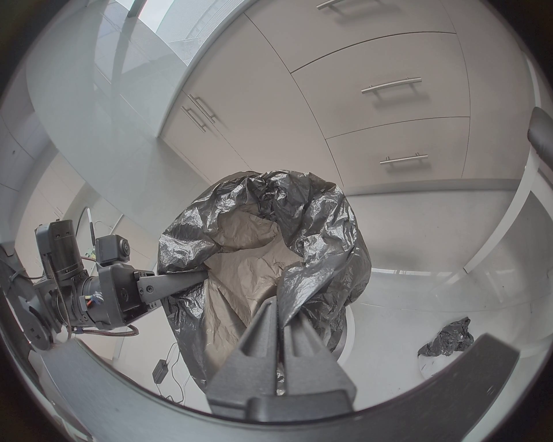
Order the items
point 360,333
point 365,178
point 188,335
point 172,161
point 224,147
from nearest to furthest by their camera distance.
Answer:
point 188,335 → point 360,333 → point 365,178 → point 224,147 → point 172,161

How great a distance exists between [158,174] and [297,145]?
2.455 ft

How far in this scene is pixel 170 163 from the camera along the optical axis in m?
0.717

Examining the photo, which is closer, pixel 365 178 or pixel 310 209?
pixel 310 209

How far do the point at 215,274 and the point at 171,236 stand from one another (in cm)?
6.4

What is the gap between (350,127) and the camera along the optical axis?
36.0cm

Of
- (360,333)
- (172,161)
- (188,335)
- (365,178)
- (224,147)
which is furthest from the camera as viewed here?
(172,161)

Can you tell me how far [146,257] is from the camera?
1.537 m

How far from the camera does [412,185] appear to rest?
438 millimetres

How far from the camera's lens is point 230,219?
14.6cm

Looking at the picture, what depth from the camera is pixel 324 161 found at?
499 mm

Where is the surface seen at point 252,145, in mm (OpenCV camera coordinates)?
(-98, -303, 552)

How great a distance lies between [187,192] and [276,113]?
0.696 metres

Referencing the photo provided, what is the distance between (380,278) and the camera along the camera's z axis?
0.401 m

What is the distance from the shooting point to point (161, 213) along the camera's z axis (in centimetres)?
69.1

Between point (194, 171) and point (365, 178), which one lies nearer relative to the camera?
point (365, 178)

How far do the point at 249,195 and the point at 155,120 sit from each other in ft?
3.072

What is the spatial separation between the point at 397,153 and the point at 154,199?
108.1 centimetres

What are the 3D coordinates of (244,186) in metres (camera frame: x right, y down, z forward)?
(-0.030, -0.032, 0.135)

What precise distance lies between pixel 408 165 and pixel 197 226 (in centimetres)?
58.5

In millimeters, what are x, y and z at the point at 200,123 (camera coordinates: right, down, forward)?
(-323, -412, 512)

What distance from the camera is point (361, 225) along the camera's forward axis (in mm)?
547

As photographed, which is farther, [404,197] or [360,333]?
[404,197]
